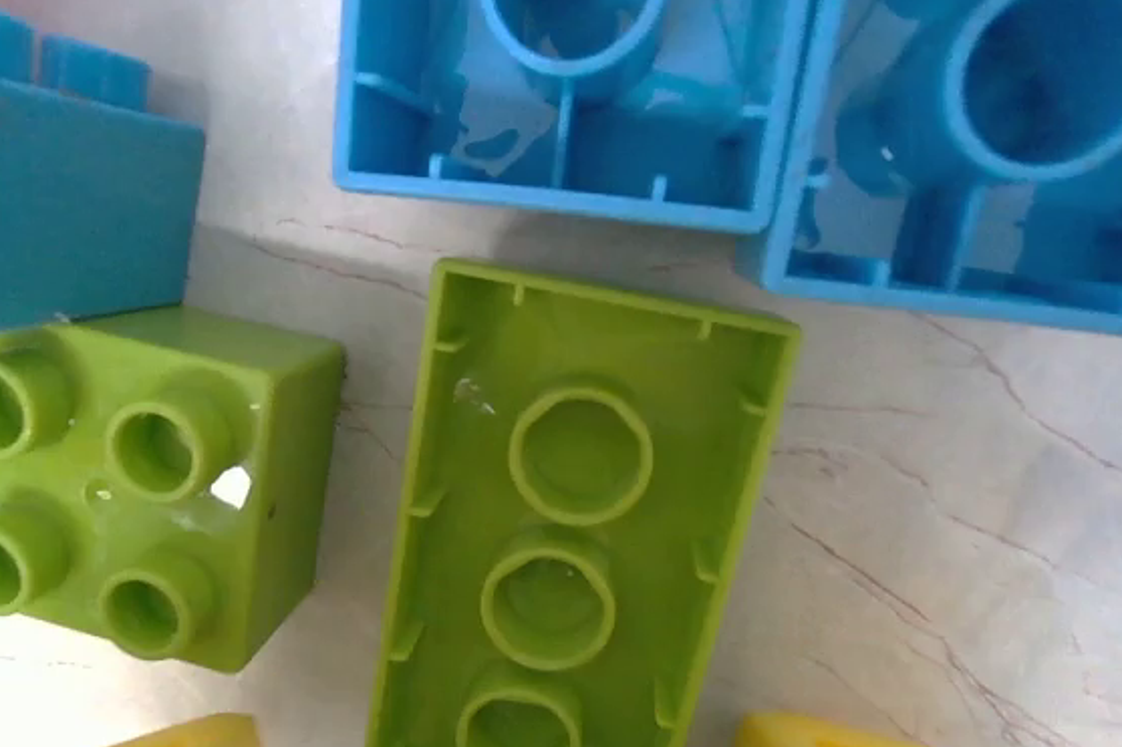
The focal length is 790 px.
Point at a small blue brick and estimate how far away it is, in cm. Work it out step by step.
Location: (17, 204)
Edge pixels: (27, 27), (27, 325)
Size in the image = 325 − 27 = 298 px
Physical size ≈ 2.3 cm
Depth = focal length × physical size / size in the image = 790 × 2.3 / 298 = 6.1 cm
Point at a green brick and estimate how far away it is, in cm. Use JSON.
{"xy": [97, 429], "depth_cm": 7.3}
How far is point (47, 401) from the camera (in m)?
0.07
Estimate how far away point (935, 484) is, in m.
0.08
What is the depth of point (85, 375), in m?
0.07
